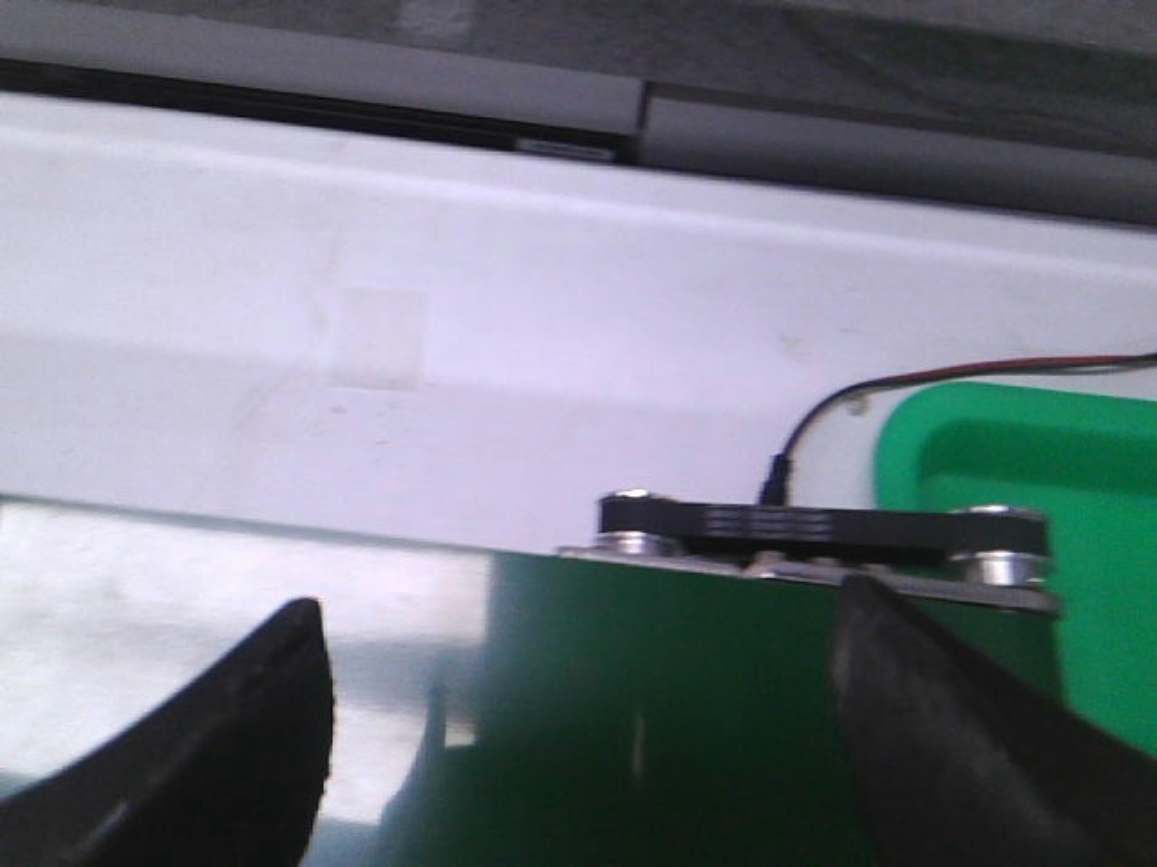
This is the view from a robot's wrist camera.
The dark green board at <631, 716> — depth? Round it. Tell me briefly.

Close to 0.21 m.

